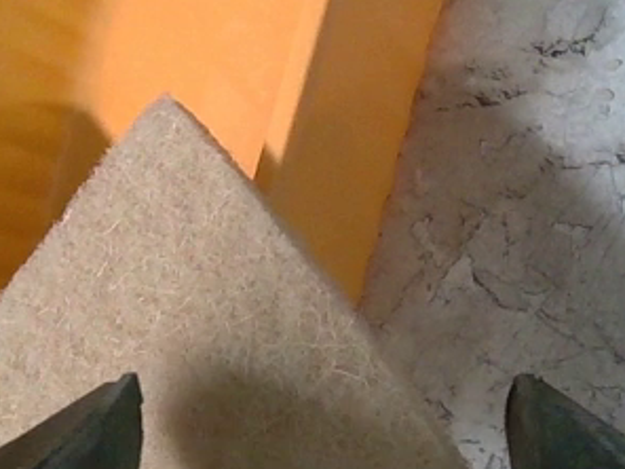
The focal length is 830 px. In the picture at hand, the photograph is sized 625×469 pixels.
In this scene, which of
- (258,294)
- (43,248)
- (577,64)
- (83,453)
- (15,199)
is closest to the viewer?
(83,453)

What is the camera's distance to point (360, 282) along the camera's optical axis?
0.715 ft

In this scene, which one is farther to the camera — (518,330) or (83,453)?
(518,330)

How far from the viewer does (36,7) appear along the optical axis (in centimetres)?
28.8

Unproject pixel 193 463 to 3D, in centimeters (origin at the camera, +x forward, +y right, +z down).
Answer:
(15.0, -2.2, 4.2)

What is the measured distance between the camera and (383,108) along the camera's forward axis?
0.667ft

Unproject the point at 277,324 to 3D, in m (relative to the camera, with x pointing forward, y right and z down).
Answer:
(0.146, -0.006, 0.016)

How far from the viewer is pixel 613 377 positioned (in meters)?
0.183

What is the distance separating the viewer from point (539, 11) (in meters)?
0.213

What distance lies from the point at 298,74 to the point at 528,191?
7.1 cm

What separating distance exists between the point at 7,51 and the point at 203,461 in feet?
0.614

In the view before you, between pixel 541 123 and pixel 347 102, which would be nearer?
pixel 347 102

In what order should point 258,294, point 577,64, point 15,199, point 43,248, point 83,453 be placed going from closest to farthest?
point 83,453 < point 258,294 < point 43,248 < point 577,64 < point 15,199

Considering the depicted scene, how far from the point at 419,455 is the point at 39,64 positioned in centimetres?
21.9

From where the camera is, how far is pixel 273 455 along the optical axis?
0.141 metres

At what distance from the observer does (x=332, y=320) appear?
0.459 feet

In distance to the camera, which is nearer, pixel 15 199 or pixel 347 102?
pixel 347 102

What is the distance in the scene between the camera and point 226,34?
0.271 metres

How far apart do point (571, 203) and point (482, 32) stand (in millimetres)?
54

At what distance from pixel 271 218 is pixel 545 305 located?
80 millimetres

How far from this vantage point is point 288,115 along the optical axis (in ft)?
0.543

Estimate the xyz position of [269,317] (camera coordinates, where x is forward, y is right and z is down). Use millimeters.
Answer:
(147, -8, 15)
